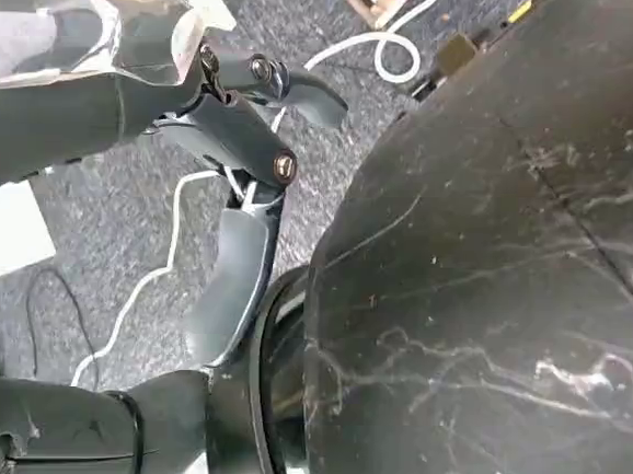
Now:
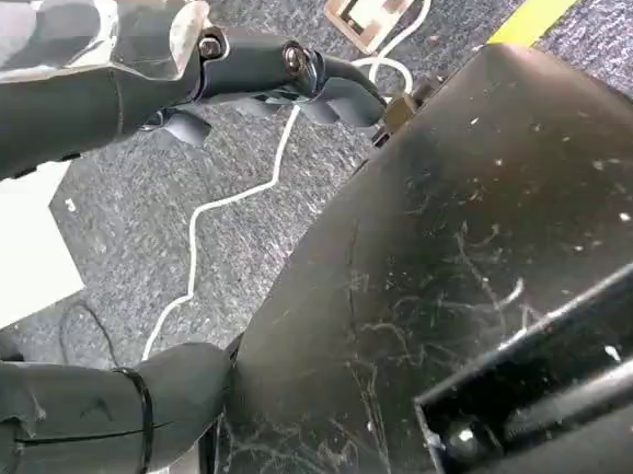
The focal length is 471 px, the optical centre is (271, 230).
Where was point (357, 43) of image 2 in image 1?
[366, 16]
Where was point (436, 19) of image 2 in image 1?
out of view
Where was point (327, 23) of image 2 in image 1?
out of view
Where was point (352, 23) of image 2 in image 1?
out of view
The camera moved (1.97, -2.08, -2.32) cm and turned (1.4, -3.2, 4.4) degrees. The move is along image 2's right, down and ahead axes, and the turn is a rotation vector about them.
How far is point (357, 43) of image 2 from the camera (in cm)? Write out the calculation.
Same point in image 1: (366, 16)
Lens distortion: small
Without the rotation = (366, 16) rotated by (-1.4, 3.2, -4.4) degrees = (376, 20)
Shift in y = 20 - 43 = -23 px
Pixels from centre = 20 - 230 = -210 px
Depth = (focal length × move down - pixels from centre × move ahead) / shift = (471 × (-2.08) - (-210) × (-2.32)) / (-23) = (-979.68 - 487.2) / (-23) = -1466.88 / (-23) = 63.8 cm
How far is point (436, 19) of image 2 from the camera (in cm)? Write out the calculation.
Same point in image 1: out of view, so can't triangulate
Estimated depth ≈ 56.3 cm
